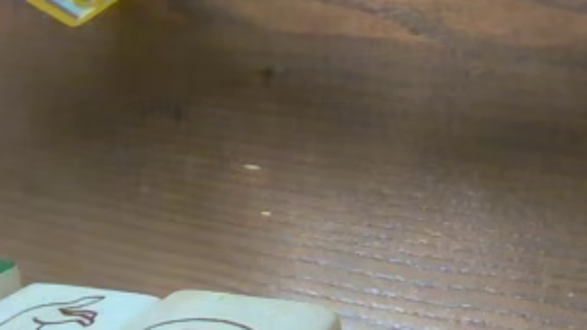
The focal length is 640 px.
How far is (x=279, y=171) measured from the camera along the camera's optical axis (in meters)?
0.230

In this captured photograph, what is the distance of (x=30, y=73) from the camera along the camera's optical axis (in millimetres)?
272

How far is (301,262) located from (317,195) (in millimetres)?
24

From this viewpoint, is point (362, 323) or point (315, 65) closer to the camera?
point (362, 323)

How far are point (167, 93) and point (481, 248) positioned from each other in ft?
0.429

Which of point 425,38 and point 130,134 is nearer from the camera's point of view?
point 425,38

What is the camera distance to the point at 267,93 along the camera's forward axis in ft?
0.777

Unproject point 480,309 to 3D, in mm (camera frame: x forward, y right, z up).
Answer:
(200, 61, -47)

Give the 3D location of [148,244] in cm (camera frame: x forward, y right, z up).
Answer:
(24.2, -5.4, -3.0)

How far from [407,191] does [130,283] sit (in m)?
0.109

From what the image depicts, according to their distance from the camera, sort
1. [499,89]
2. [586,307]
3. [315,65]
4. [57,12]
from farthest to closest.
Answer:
[57,12]
[315,65]
[499,89]
[586,307]

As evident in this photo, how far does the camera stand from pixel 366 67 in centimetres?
22.7

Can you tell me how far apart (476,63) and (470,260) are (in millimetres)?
67

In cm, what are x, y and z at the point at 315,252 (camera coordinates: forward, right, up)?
(22.1, 0.8, -3.1)

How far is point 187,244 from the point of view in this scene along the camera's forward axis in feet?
0.779

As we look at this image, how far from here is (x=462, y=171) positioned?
0.688 feet

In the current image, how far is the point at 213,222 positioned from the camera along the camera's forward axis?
0.772ft

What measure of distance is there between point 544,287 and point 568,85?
67 mm

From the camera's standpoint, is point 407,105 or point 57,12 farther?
point 57,12

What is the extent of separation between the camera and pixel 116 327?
0.096 m

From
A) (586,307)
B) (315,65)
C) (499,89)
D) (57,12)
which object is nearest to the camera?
(586,307)

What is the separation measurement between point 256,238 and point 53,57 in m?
0.116

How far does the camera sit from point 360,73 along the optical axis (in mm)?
227
